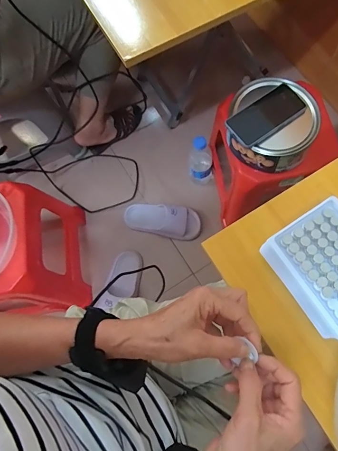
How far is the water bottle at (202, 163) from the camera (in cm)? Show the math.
Edges: (200, 135), (201, 184)
Physical size ~ 13.4 cm
Apparent size = sqrt((201 - 200)**2 + (184 - 135)**2) = 49 px
Focal length ~ 320 px
Depth = focal length * physical size / apparent size = 320 * 13.4 / 49 = 87.5 cm
